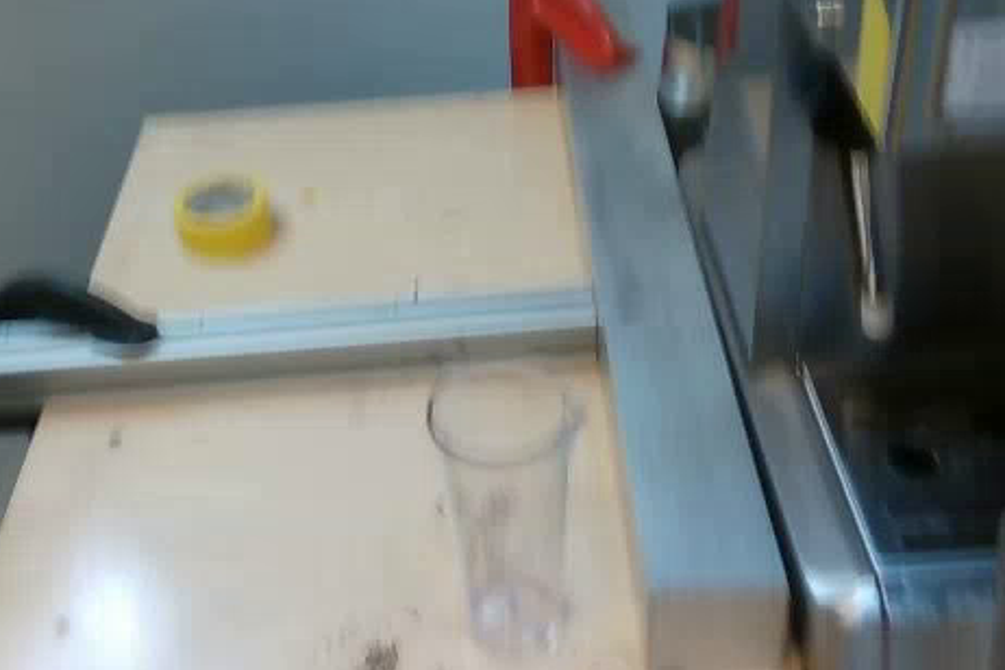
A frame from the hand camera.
Horizontal direction for moving the espresso machine @ (899,177) to the yellow tape roll? (left/right)
Answer: left
Is the yellow tape roll too wide to fit between the fingers when they open to 2.8 centimeters? (yes/no)
Answer: yes
Quick one: in the image, is the espresso machine @ (899,177) down or up from the black handle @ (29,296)?
Answer: up
From the camera's view, does the yellow tape roll sit to the right or to the left of the black handle?
Answer: right
Is the yellow tape roll at a larger or smaller distance from the camera than the espresso machine @ (899,177)? Say farther or closer.
Answer: farther
